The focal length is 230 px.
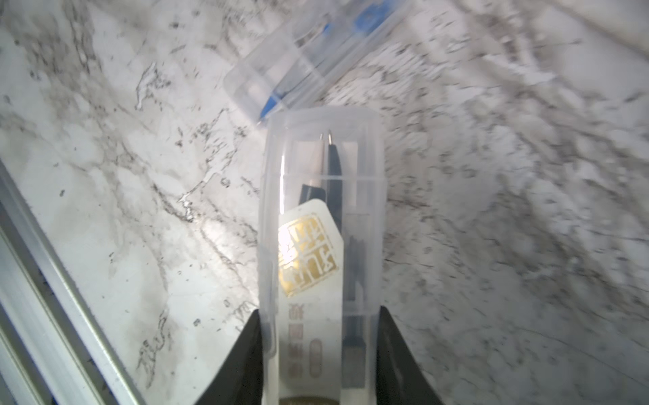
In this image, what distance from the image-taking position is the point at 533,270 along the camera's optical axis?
0.466ft

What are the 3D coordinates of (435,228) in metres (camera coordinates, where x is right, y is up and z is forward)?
(0.075, -0.019, 0.143)

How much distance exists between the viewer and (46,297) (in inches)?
5.46

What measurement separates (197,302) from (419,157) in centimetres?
16.2

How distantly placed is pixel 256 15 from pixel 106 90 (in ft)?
0.355

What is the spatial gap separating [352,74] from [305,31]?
0.123ft

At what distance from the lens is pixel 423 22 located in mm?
152

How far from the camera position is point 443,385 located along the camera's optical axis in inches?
5.40

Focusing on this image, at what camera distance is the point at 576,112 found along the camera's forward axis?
14.9cm

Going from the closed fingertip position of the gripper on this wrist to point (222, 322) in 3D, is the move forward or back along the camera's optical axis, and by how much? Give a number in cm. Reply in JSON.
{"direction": "forward", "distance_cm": 4.3}

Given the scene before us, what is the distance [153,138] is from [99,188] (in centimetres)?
4.5

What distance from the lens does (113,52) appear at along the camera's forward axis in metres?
0.149

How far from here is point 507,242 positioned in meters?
0.143

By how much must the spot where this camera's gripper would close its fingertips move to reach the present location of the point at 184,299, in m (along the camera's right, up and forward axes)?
(-0.081, -0.008, 0.044)

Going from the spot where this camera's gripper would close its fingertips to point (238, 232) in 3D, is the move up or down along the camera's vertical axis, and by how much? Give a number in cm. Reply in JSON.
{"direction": "up", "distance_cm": 3.0}

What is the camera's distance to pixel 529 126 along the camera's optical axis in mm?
148

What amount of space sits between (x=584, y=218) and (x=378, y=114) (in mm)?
145

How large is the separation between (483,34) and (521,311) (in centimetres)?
16.9

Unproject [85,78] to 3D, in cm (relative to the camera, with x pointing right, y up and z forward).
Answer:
(-15.1, 7.2, 14.8)

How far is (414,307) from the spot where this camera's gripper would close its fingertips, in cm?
7.6

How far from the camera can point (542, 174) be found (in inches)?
5.76

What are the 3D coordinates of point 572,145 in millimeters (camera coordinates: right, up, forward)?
(167, 31, 148)
